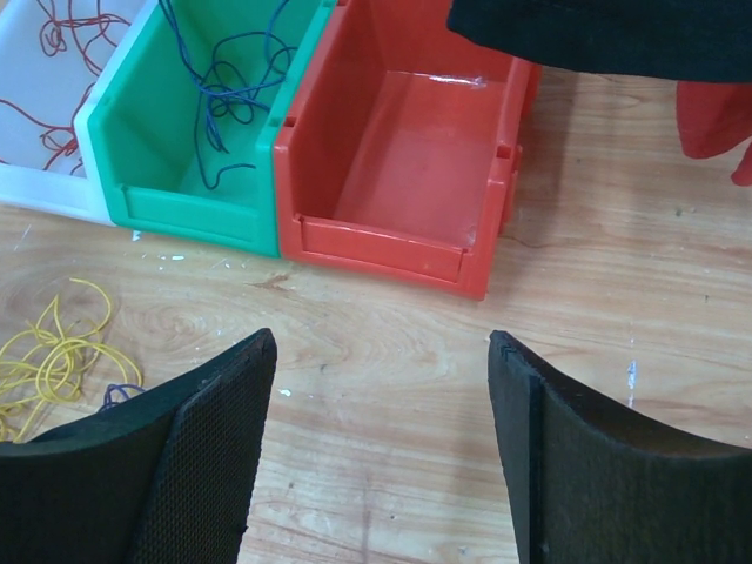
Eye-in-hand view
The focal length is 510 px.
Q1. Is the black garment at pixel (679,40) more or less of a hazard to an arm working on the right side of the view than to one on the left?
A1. more

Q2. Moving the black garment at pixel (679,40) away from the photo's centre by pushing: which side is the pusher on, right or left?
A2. left

